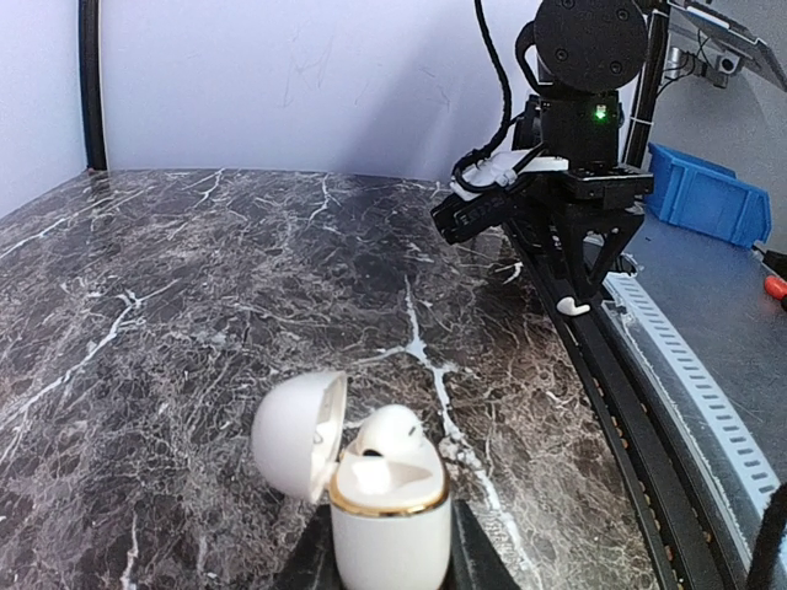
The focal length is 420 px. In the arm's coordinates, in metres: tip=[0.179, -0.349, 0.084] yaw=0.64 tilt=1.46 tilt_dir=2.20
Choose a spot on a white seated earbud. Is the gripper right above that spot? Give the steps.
White seated earbud: at (391, 433)
Spot straight below the gripper: (393, 519)
Error right in the image ~ -0.002 m
Error up in the image ~ 0.005 m
Image right, in the arm's axes = (cos(yaw), sin(yaw)) = (cos(0.64), sin(0.64)) = (0.802, 0.597)
Image up, in the arm's axes = (-sin(yaw), cos(yaw)) = (-0.597, 0.802)
Move = error right * image right + error up * image up = -0.002 * (0.802, 0.597) + 0.005 * (-0.597, 0.802) = (-0.005, 0.003) m
Goal = tip + move = (0.179, -0.349) + (-0.005, 0.003) = (0.174, -0.346) m
Length of the move = sqrt((-0.005)**2 + 0.003**2) = 0.006 m
Lined up (within 0.02 m)? 0.006 < 0.02, so yes
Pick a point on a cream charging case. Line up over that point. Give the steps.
Cream charging case: at (389, 503)
Spot straight below the gripper: (393, 519)
Error right in the image ~ -0.004 m
Error up in the image ~ -0.015 m (measured in the arm's xy plane; from this camera angle, the point appears above the landing spot)
Image right, in the arm's axes = (cos(yaw), sin(yaw)) = (cos(0.64), sin(0.64)) = (0.802, 0.597)
Image up, in the arm's axes = (-sin(yaw), cos(yaw)) = (-0.597, 0.802)
Move = error right * image right + error up * image up = -0.004 * (0.802, 0.597) + (-0.015) * (-0.597, 0.802) = (0.006, -0.014) m
Goal = tip + move = (0.179, -0.349) + (0.006, -0.014) = (0.185, -0.363) m
Length of the move = sqrt(0.006**2 + (-0.014)**2) = 0.015 m
Lined up already (within 0.02 m)? 0.015 < 0.02, so yes
